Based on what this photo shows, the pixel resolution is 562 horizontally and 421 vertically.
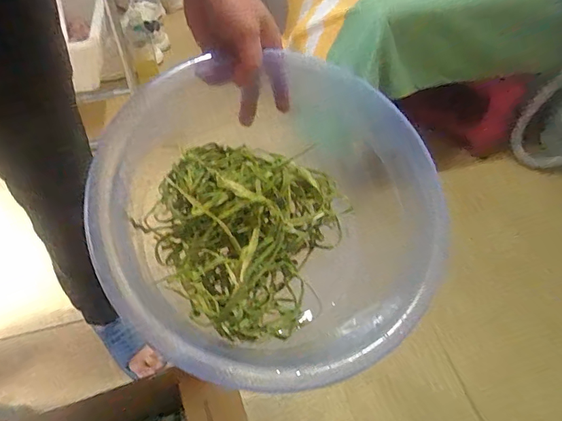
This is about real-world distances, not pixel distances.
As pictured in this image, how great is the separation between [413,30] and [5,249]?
4.228 feet

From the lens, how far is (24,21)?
495 millimetres

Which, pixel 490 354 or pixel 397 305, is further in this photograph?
pixel 490 354

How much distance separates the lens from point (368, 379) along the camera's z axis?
86.8cm

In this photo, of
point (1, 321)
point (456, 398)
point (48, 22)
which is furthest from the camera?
point (1, 321)

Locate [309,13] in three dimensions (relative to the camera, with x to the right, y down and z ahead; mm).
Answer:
(72, -494, 1076)

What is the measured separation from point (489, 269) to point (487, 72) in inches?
15.81

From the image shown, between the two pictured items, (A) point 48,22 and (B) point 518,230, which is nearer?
(A) point 48,22

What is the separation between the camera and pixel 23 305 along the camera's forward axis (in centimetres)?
126.2

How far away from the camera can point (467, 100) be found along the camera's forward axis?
845mm

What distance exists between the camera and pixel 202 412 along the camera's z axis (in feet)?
2.187

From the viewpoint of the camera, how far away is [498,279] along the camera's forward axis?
2.846 ft

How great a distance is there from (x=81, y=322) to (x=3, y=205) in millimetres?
524

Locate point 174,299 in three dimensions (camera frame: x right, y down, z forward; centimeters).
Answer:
(-10.4, 8.7, 41.9)

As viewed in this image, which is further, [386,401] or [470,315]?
[470,315]

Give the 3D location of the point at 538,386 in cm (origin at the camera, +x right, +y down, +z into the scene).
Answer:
(54.3, 37.0, 89.7)

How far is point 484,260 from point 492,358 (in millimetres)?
244

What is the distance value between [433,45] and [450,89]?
0.136m

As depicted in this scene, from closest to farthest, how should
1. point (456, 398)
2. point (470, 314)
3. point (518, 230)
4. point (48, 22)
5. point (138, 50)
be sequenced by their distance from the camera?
1. point (48, 22)
2. point (456, 398)
3. point (518, 230)
4. point (470, 314)
5. point (138, 50)

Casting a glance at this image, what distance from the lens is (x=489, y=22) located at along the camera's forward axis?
0.731 metres

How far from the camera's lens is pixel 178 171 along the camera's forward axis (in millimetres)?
441

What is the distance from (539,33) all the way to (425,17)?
48.1cm

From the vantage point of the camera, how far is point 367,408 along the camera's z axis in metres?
0.831
